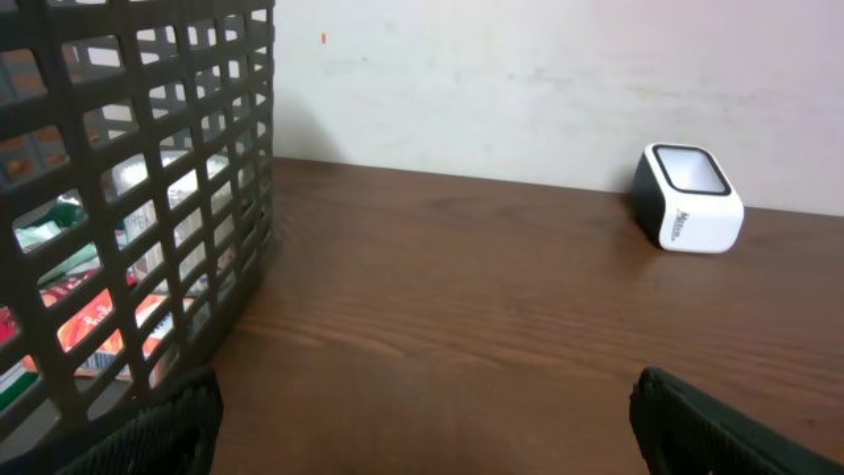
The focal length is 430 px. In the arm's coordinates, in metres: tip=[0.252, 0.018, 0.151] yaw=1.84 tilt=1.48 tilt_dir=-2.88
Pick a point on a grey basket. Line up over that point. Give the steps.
Grey basket: at (150, 81)
Going straight down, the gripper lands: below the image
Error right in the image ≈ -0.119 m
Error up in the image ≈ 0.123 m
Image right, in the arm's axes = (cos(yaw), sin(yaw)) = (cos(1.84), sin(1.84)) = (-0.266, 0.964)
Image up, in the arm's axes = (-sin(yaw), cos(yaw)) = (-0.964, -0.266)
Move = error right · image right + error up · image up = -0.119 · (-0.266, 0.964) + 0.123 · (-0.964, -0.266) = (-0.087, -0.147) m
New position = tip + move = (0.252, 0.018) + (-0.087, -0.147) = (0.165, -0.129) m
Distance to move = √((-0.087)² + (-0.147)²) = 0.171 m
Lined up before the move (within 0.02 m)? 0.171 ≥ 0.02, so no
